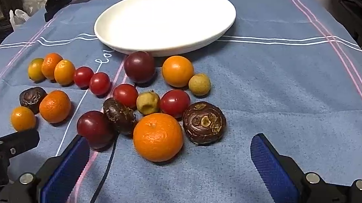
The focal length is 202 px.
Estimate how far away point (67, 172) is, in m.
0.08
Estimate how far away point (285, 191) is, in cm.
6.7
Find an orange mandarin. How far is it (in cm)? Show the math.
Position in the image: (158, 136)
Edges: (133, 144), (182, 131)
Size in the image = √((182 − 133)² + (144 − 131)²) = 51 px
Actual size ≈ 4.5 cm
Distance from the camera = focal length × actual size / size in the image = 202 × 4.5 / 51 = 17.8 cm
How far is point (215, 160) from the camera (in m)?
0.17
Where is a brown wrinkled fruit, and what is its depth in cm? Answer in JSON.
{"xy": [204, 122], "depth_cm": 18.4}
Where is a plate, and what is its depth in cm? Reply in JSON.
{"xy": [166, 50], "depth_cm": 25.8}
